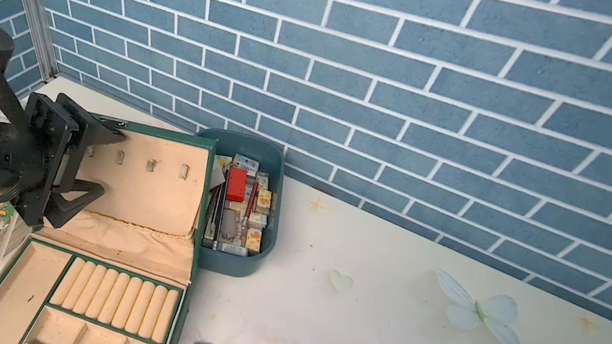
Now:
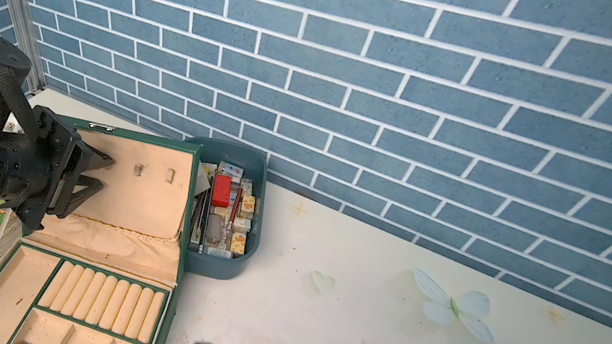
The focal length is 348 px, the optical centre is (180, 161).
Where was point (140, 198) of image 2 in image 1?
[152, 194]
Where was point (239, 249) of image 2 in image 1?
[254, 246]
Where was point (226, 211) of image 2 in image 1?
[241, 206]
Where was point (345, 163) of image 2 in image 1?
[367, 158]
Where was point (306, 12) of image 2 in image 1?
out of view
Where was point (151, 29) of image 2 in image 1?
[166, 16]
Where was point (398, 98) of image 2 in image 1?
[428, 91]
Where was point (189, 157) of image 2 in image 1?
[204, 152]
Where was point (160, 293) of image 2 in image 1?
[173, 291]
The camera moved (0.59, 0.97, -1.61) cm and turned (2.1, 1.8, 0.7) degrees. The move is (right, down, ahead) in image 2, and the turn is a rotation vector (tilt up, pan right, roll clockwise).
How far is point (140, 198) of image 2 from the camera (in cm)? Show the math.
Match in image 1: (152, 194)
Lens distortion: small
With the camera's turn undone = (152, 194) rotated by (-2.1, -1.8, -0.7) degrees = (141, 207)
Shift in y = 207 - 198 = 9 px, too small to triangulate
Estimated depth ~ 44.2 cm
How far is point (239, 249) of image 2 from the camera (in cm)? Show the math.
Match in image 1: (254, 246)
Lens distortion: small
With the camera's turn undone = (254, 246) rotated by (-2.1, -1.8, -0.7) degrees = (244, 258)
Shift in y = 258 - 249 = 9 px, too small to triangulate
Estimated depth ~ 53.8 cm
